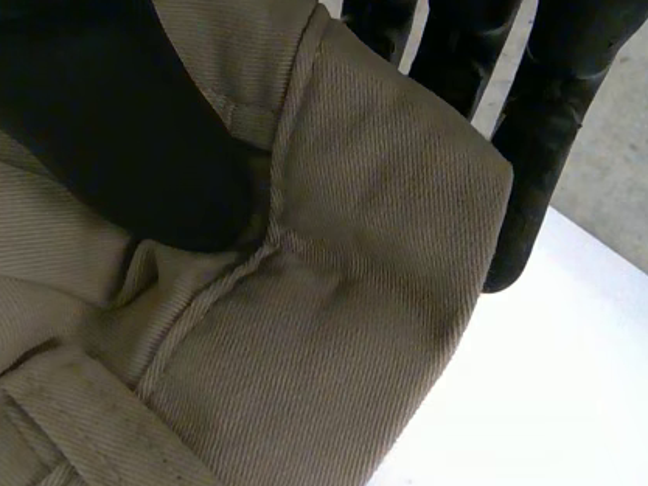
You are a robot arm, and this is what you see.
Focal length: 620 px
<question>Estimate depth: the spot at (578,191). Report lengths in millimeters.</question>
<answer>602 mm</answer>
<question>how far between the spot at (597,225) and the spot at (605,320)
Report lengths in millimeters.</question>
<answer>215 mm</answer>
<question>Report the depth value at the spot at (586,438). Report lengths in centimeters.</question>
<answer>26.8 cm</answer>
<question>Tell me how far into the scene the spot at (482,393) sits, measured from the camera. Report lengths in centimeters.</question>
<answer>25.3 cm</answer>
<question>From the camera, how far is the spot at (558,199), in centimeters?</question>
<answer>61.2 cm</answer>
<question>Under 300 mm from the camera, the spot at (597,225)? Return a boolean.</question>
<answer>False</answer>
